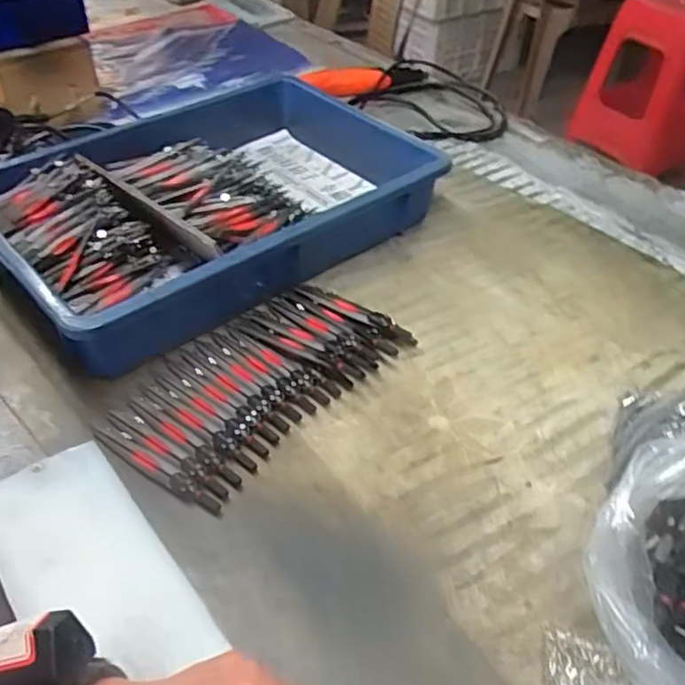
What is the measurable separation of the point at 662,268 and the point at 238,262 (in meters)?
0.43

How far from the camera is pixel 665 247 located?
2.304ft

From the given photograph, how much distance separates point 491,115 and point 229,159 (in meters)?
0.43

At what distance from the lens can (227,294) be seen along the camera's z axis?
0.59 meters

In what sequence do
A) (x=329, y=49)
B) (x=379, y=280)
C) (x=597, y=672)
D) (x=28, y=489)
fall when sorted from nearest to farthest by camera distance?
(x=597, y=672), (x=28, y=489), (x=379, y=280), (x=329, y=49)

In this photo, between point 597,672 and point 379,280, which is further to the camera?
point 379,280

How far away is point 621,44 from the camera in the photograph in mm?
1766

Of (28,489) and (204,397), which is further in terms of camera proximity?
(204,397)

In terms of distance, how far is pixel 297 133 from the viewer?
0.82 meters

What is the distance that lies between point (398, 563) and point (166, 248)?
0.39 meters

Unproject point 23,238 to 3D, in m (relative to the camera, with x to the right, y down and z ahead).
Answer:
(-0.298, -0.097, 0.596)

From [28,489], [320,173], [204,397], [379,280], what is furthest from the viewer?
[320,173]

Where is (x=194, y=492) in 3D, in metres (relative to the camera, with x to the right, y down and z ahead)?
(-0.105, 0.107, 0.454)

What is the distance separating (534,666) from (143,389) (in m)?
0.35

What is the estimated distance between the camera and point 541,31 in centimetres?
220.8

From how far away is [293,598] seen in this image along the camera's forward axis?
413mm

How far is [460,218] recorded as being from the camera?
2.397 feet

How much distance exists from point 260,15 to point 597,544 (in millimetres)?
1112

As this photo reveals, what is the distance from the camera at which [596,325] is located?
607mm

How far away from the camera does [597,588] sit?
14.34 inches

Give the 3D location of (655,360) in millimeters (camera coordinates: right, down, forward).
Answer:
(274, 16, 576)

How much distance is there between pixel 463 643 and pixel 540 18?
2.24 m

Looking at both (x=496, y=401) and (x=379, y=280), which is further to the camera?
(x=379, y=280)
